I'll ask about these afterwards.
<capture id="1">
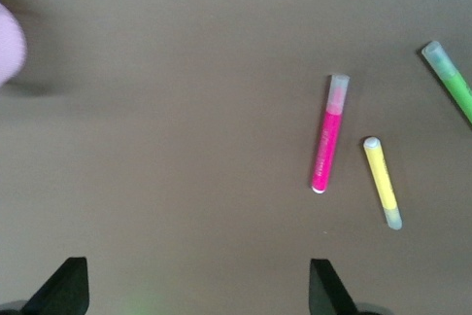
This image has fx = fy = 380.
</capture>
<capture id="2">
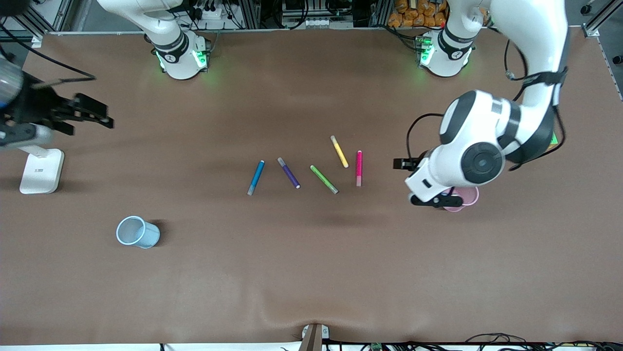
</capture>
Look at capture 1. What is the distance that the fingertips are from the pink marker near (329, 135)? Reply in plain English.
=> The gap between the jaw tips and the pink marker near (329, 135) is about 24.2 cm.
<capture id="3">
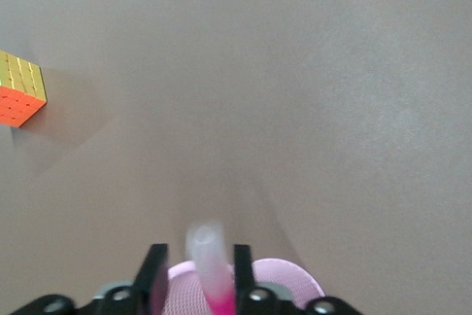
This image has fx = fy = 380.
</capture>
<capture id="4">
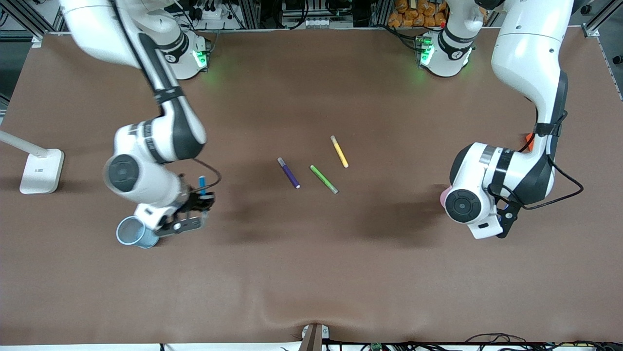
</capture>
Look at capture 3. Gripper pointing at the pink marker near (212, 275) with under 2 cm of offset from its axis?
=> yes
